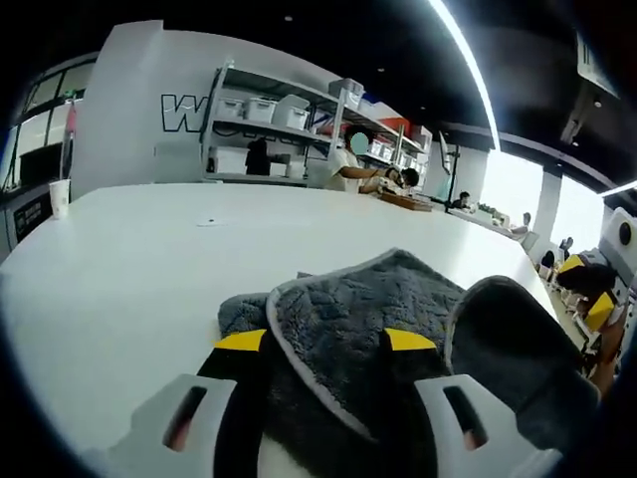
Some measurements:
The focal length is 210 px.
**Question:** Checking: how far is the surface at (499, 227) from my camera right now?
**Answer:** It's about 2.132 metres away.

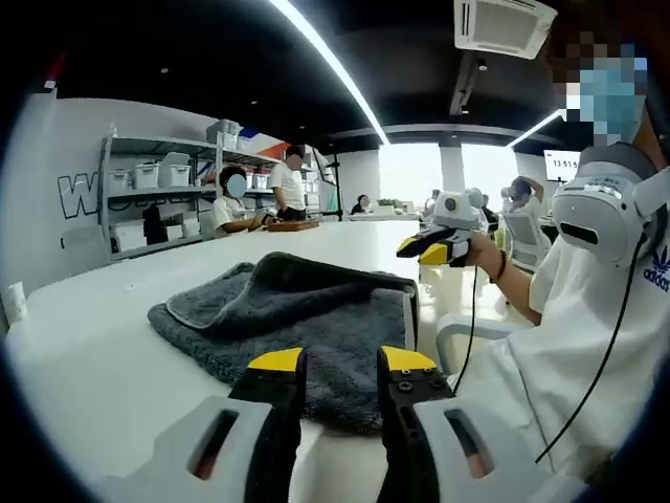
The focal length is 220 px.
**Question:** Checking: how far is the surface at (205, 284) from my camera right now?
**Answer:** It's about 0.331 metres away.

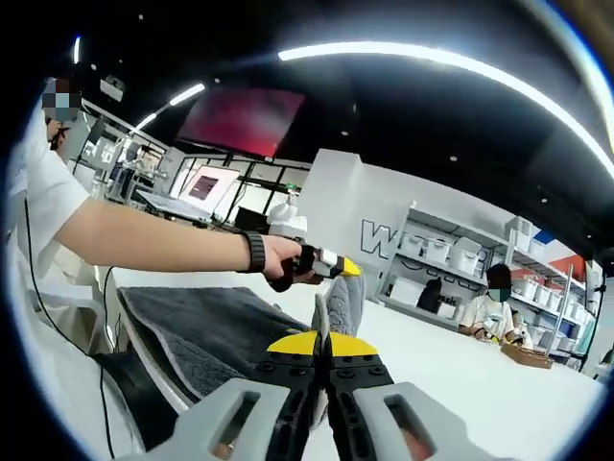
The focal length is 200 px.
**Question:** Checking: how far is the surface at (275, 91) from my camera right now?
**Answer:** It's about 0.718 metres away.

